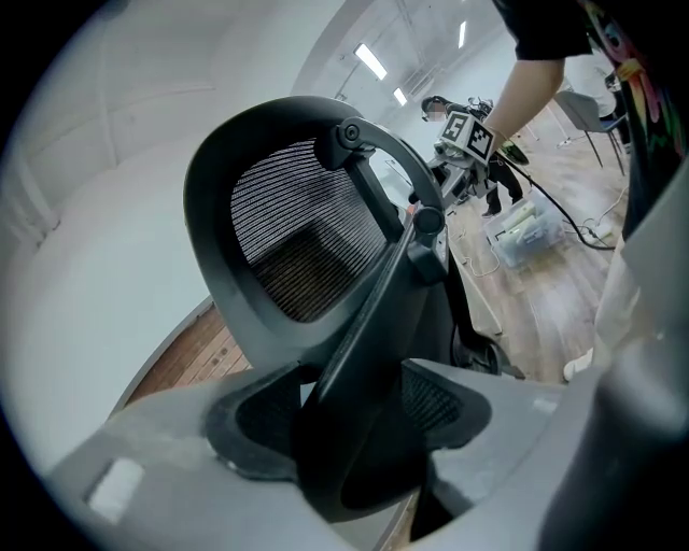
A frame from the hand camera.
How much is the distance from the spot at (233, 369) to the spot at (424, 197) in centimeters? 94.3
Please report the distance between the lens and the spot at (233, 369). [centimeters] 61.2
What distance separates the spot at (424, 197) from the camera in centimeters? 14.9
